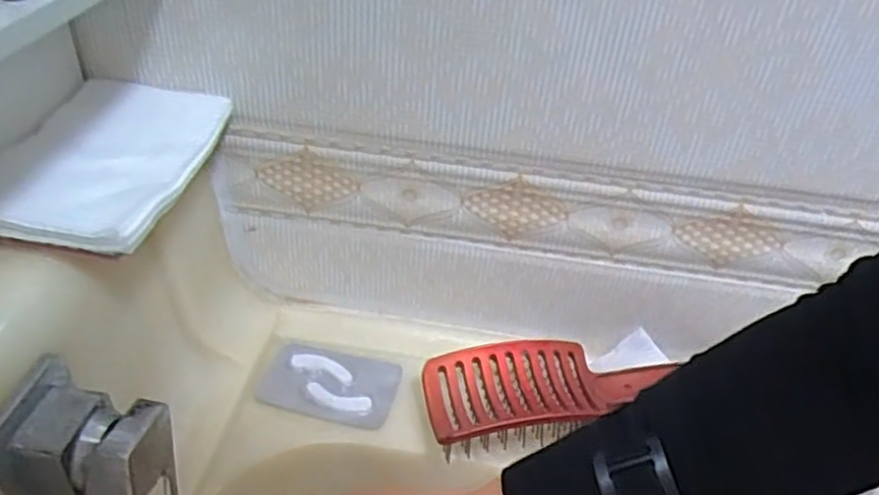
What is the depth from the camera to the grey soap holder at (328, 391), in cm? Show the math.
Opposite edges: (263, 372), (393, 400)
Actual span parallel to the image plane ≈ 9.6 cm
Span in the image = sqrt((393 - 263)^2 + (400 - 372)^2) = 133 px
Focal length ≈ 700 px
Distance = focal length * actual span / span in the image = 700 * 9.6 / 133 = 50.5 cm
